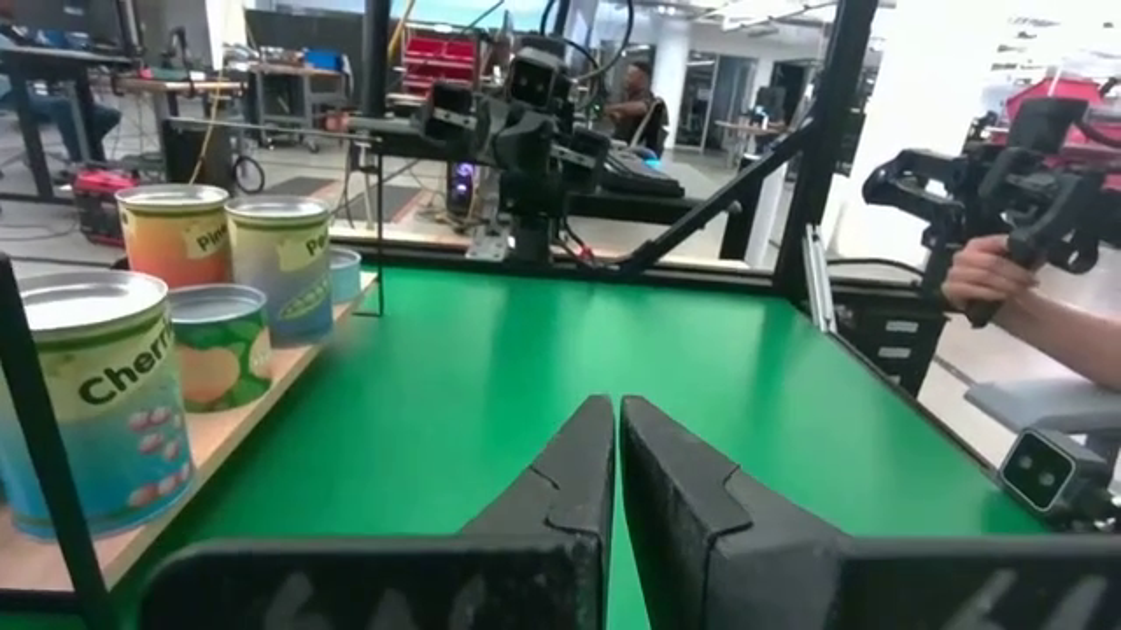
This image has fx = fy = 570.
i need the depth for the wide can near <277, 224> It's 0.376 m away.
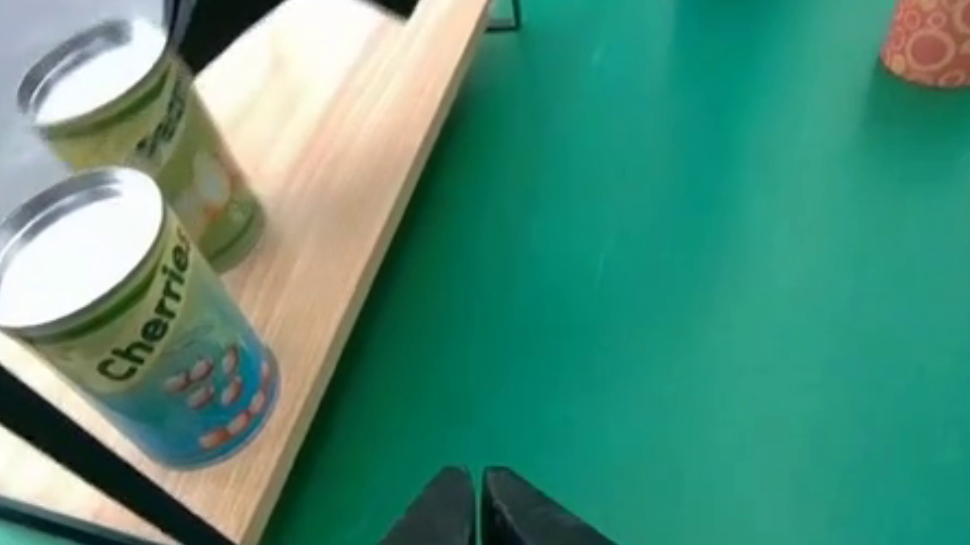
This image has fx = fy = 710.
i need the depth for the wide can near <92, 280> It's 0.210 m away.
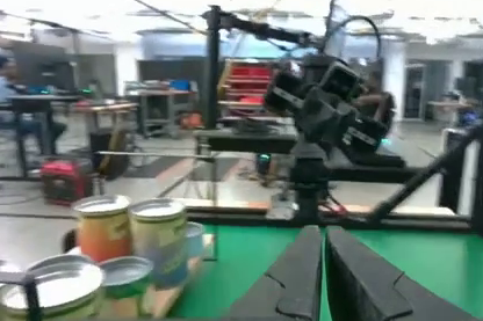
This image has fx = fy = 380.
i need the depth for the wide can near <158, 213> It's 0.446 m away.
